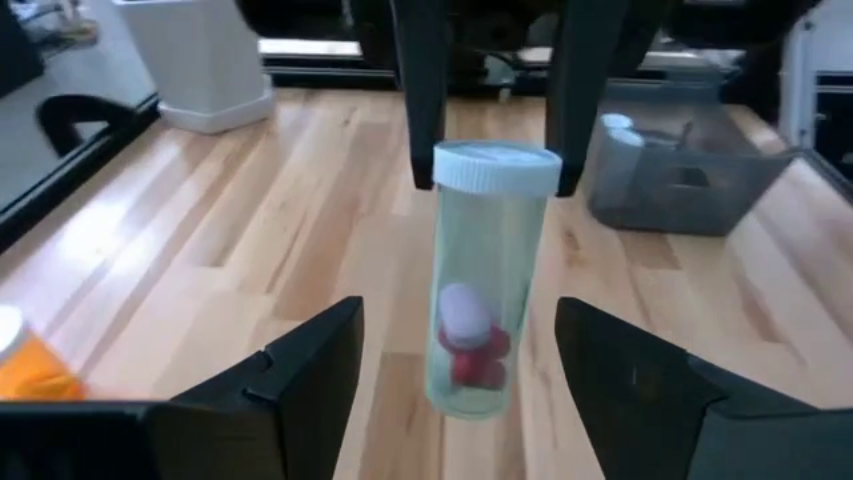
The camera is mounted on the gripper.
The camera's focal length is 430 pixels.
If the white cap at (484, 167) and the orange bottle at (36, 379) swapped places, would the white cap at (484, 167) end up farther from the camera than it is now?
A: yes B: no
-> A
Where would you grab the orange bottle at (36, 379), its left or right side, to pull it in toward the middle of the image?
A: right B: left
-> A
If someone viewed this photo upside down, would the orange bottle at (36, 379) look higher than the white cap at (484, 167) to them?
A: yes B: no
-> A
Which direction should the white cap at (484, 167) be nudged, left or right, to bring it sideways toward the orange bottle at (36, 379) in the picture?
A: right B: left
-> B
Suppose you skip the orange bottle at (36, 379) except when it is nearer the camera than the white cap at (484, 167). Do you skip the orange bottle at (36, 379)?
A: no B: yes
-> B
